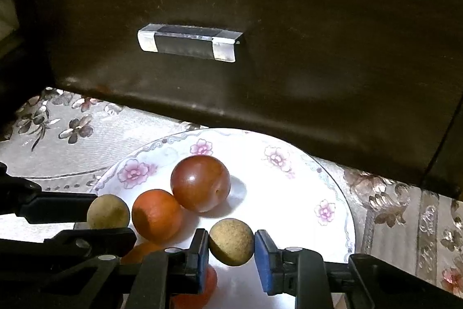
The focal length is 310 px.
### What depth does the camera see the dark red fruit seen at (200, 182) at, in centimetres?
Approximately 19.9 centimetres.

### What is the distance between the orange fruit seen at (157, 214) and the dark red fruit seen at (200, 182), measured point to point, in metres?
Approximately 0.035 metres.

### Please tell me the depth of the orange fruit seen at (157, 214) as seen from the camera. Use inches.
Approximately 7.4 inches.

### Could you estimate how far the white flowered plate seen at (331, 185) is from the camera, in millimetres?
Approximately 200 millimetres.

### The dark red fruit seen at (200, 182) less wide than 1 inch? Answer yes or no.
No.

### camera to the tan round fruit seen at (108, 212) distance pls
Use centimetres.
Approximately 16.2 centimetres.

